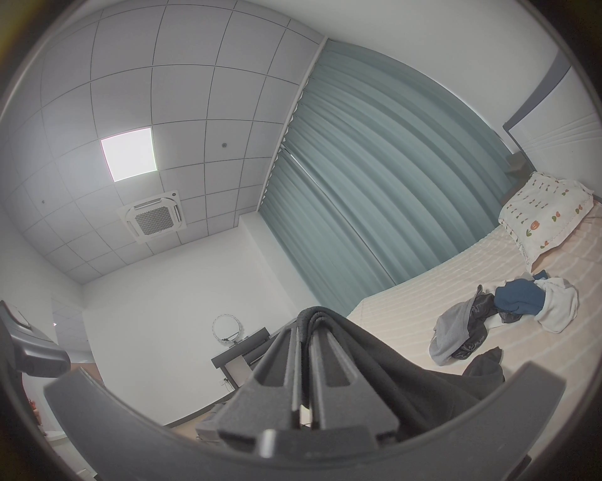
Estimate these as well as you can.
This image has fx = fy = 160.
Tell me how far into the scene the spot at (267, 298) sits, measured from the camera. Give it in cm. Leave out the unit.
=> 300.0
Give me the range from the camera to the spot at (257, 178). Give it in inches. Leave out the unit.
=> 108.8
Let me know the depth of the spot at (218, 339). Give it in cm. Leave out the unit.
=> 231.2
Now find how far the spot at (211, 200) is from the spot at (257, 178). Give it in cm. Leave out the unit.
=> 89.6
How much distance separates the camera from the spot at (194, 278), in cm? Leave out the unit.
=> 267.3
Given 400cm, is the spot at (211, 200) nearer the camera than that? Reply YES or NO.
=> YES
